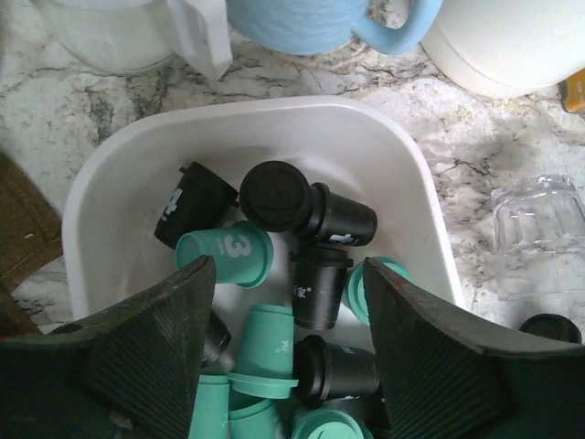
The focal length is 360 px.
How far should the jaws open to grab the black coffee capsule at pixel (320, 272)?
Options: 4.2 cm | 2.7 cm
2.7 cm
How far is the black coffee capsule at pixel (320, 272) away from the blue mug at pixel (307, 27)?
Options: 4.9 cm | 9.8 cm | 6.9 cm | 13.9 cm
13.9 cm
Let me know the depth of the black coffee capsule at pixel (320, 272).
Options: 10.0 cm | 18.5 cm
18.5 cm
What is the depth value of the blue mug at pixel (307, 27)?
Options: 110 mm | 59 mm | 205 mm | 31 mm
205 mm
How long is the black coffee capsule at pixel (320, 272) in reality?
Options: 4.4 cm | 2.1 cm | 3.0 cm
4.4 cm
